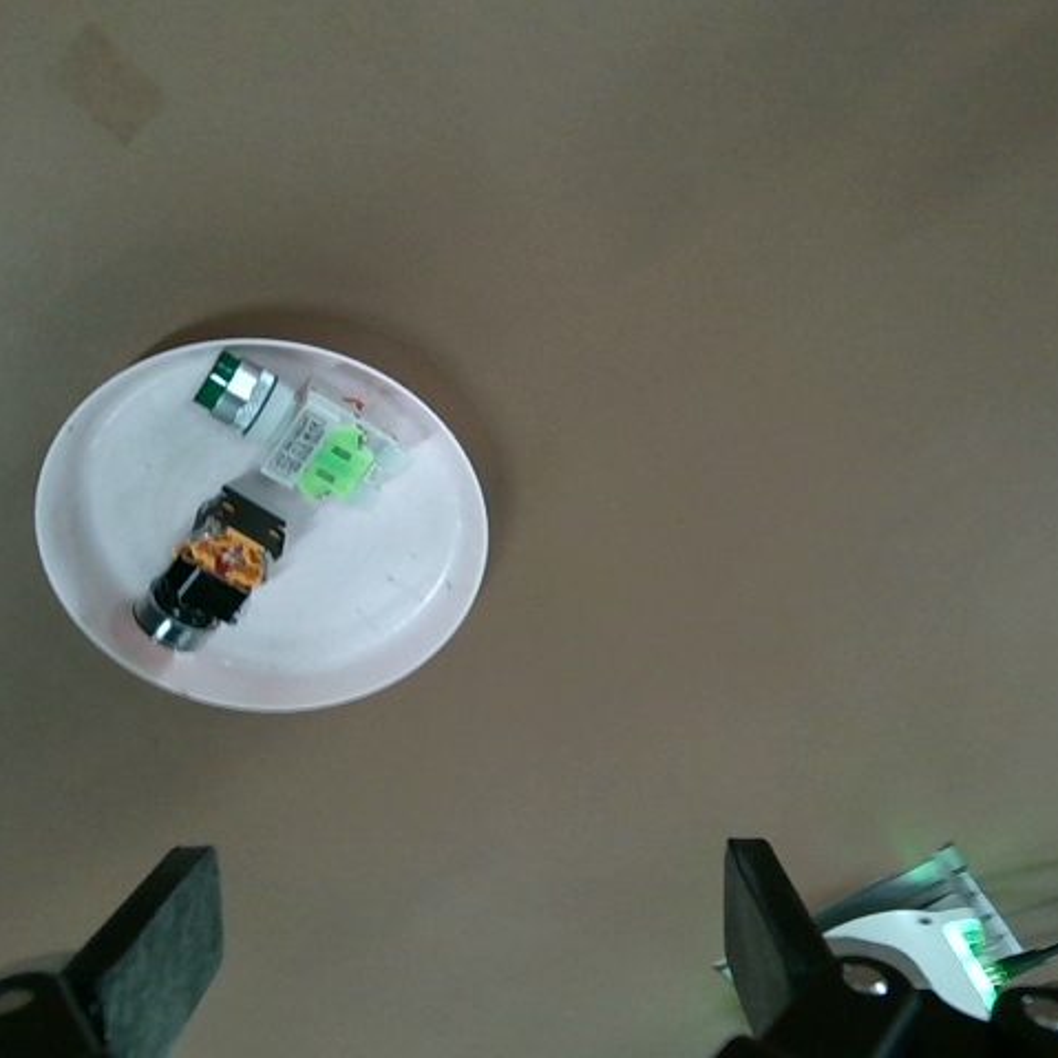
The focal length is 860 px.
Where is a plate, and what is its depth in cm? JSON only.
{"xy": [372, 588], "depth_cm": 40.4}
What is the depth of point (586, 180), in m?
0.32
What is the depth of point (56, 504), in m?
0.35
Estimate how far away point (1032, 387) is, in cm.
40.5
